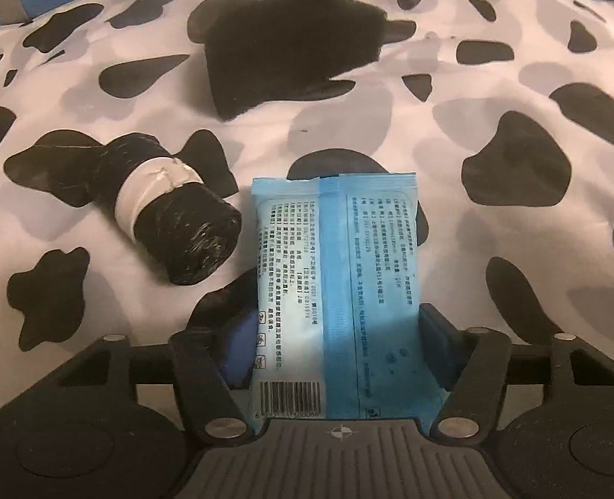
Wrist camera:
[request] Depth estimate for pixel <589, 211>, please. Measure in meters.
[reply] 0.182 m
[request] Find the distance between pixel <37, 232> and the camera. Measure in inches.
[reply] 7.5 in
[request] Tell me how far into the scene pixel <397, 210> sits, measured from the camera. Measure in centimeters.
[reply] 16.2 cm
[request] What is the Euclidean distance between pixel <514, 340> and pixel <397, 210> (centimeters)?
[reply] 7.9 cm
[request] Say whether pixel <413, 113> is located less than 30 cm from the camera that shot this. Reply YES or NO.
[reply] YES
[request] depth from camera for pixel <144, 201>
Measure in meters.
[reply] 0.164 m
